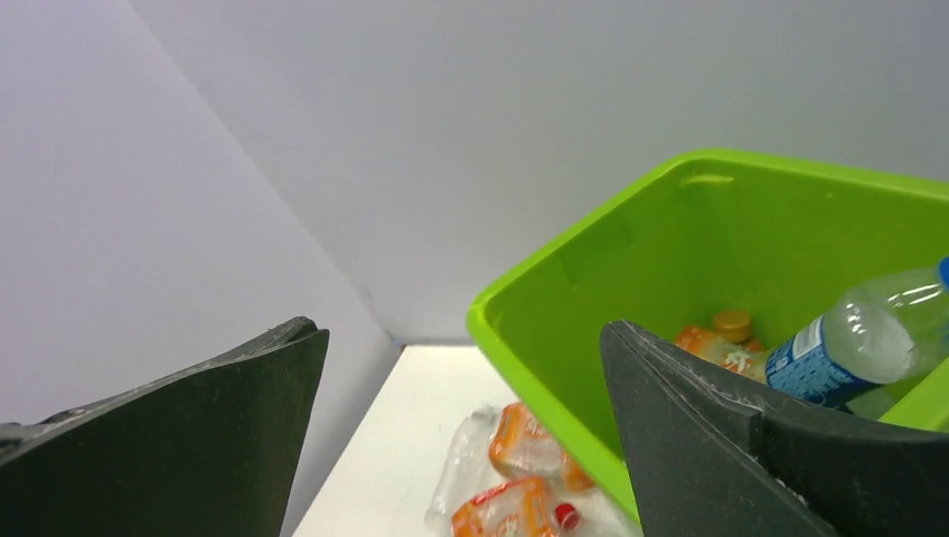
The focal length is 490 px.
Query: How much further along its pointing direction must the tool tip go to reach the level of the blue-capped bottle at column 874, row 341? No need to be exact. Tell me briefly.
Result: Looks like 7 cm.
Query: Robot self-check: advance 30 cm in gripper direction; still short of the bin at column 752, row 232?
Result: No
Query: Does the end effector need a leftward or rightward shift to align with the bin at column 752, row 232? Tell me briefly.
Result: From what I can see, right.
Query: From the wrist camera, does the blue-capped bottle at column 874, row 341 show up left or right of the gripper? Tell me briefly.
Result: Right.
